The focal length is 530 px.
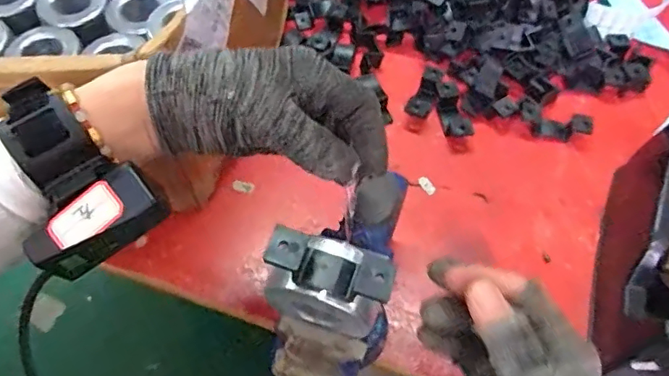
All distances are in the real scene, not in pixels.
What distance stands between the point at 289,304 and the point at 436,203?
21.8cm

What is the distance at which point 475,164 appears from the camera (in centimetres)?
49.4

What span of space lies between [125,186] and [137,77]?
5.8 centimetres

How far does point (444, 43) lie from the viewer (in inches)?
21.59

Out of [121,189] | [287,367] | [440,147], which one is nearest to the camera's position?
[121,189]

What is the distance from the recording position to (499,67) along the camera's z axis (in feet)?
1.711

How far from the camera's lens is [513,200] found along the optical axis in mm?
473

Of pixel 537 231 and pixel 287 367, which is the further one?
pixel 537 231

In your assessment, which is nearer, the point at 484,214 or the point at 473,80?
the point at 484,214

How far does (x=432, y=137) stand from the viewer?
0.509 metres

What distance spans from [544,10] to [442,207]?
23.8cm

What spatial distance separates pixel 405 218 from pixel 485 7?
0.774 feet

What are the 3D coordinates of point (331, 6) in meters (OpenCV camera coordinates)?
(-0.004, -0.197, 0.579)

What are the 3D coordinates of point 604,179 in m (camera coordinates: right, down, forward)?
(0.239, -0.007, 0.473)

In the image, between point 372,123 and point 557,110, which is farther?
point 557,110

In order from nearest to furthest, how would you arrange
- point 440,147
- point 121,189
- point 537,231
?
point 121,189, point 537,231, point 440,147

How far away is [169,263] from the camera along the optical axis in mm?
446

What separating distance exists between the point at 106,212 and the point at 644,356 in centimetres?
33.5

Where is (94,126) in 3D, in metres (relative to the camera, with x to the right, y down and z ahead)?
(-0.127, -0.033, 0.282)

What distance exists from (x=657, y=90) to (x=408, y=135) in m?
0.259

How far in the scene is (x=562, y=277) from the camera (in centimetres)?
43.0

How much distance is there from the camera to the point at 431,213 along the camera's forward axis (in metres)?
0.470

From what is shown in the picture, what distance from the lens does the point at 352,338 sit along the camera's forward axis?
1.016ft
